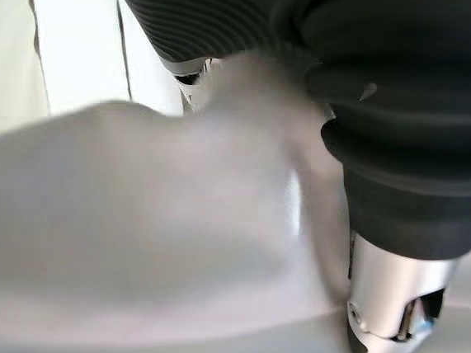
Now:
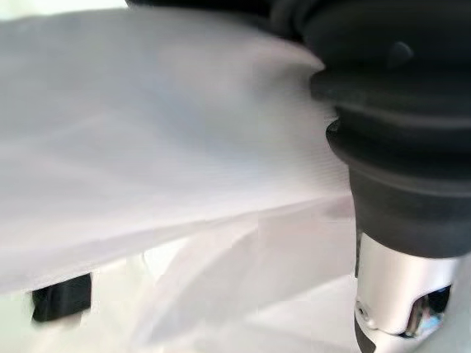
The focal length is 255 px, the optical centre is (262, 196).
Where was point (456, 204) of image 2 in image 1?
on the gripper
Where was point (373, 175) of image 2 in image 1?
on the gripper
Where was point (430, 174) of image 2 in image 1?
on the gripper
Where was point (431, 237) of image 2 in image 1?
on the gripper
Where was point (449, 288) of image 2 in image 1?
on the gripper
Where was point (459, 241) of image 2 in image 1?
on the gripper
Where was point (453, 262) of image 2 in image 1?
on the gripper
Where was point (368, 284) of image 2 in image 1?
on the gripper
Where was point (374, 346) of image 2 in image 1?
on the gripper
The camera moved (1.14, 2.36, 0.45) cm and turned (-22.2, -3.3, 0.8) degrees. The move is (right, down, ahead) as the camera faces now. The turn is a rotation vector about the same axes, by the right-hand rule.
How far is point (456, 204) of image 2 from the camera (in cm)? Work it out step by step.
In image 1: it moves with the camera, so can't triangulate
Estimated depth ≈ 5.5 cm
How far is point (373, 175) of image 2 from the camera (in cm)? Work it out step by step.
In image 1: it moves with the camera, so can't triangulate
Estimated depth ≈ 5.5 cm
